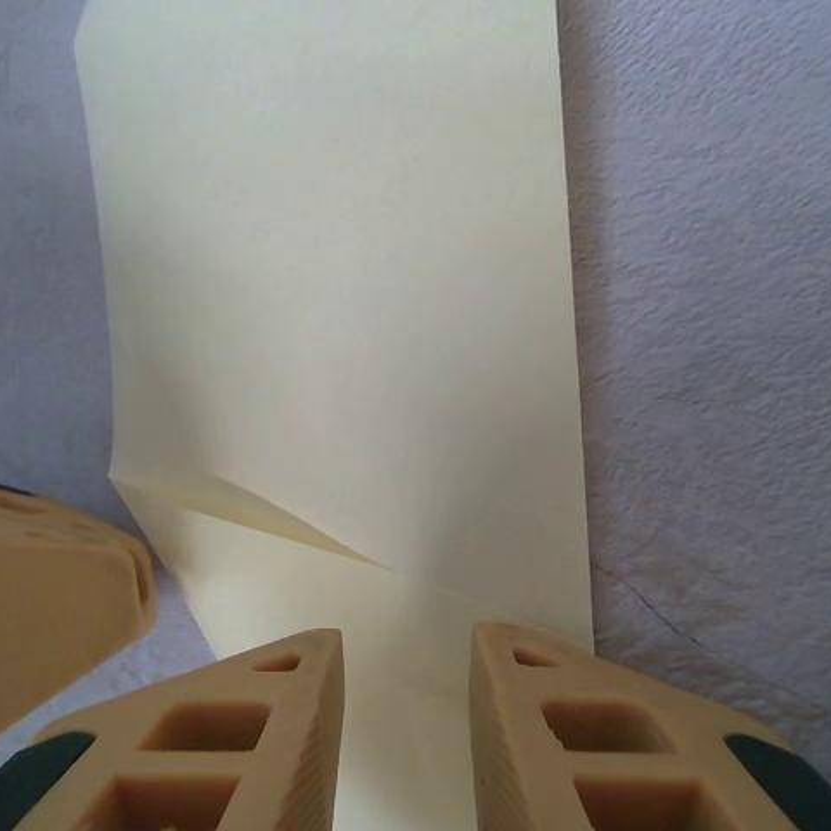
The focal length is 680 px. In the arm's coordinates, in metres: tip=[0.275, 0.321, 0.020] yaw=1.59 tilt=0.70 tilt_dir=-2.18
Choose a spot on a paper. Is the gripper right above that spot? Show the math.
Paper: at (329, 177)
Spot straight below the gripper: (440, 638)
Offset right in the picture ≈ -0.018 m
Offset up in the picture ≈ 0.068 m
Picture right, in the arm's axes = (cos(yaw), sin(yaw)) = (cos(1.59), sin(1.59)) = (-0.019, 1.000)
Picture up, in the arm's axes = (-sin(yaw), cos(yaw)) = (-1.000, -0.019)
Move = offset right × picture right + offset up × picture up = -0.018 × (-0.019, 1.000) + 0.068 × (-1.000, -0.019) = (-0.068, -0.019) m
Target = tip + move = (0.275, 0.321) + (-0.068, -0.019) = (0.207, 0.302) m
Distance to move = √((-0.068)² + (-0.019)²) = 0.071 m
Lined up (within 0.02 m)? 0.071 ≥ 0.02, so no
